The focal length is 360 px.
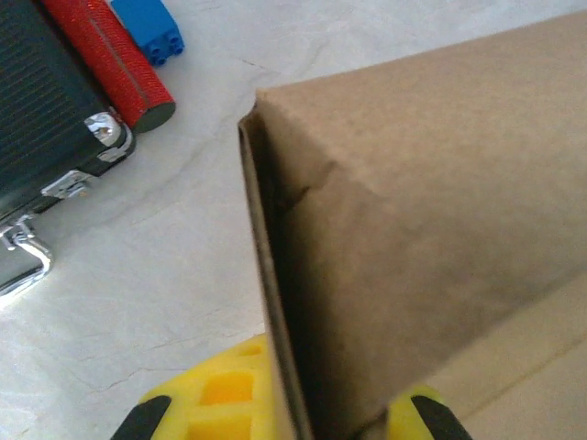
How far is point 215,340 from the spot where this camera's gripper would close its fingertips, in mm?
210

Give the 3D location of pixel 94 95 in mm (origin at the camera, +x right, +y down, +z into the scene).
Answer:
(-121, -78, 223)

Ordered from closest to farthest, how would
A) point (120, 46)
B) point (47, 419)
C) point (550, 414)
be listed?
point (120, 46), point (47, 419), point (550, 414)

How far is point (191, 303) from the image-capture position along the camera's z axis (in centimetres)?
28.4

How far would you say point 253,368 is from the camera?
0.239 feet

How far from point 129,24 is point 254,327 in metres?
0.244

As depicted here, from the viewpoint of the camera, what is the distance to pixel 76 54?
24.0 centimetres

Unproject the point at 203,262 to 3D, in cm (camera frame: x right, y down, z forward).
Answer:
(-6.8, 3.3, 28.6)

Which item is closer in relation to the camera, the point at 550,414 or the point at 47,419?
the point at 47,419

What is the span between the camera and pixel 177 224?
0.285m

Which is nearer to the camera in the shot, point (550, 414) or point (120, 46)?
point (120, 46)

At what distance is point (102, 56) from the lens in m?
0.244

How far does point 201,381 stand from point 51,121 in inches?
8.41

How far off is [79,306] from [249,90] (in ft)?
0.712

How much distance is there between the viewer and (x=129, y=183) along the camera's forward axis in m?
0.282

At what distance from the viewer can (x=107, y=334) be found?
27.7 centimetres

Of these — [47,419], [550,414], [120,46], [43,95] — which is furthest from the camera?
[550,414]

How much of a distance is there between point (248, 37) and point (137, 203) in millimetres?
162

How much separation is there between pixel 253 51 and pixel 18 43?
0.521 ft

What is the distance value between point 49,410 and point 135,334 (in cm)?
8.4

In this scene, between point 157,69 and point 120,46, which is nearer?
point 120,46

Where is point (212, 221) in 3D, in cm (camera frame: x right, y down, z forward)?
(-6.1, 0.0, 28.7)

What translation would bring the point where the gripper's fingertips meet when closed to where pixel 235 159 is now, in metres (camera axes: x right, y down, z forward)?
(-0.044, -0.084, 0.198)

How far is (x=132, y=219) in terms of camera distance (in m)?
0.281

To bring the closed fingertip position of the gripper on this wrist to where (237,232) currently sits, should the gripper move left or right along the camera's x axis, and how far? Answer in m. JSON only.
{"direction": "left", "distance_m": 0.042}

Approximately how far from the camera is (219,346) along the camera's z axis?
285 millimetres

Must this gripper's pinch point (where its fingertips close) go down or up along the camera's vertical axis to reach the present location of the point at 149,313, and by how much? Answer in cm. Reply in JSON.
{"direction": "down", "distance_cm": 3.8}
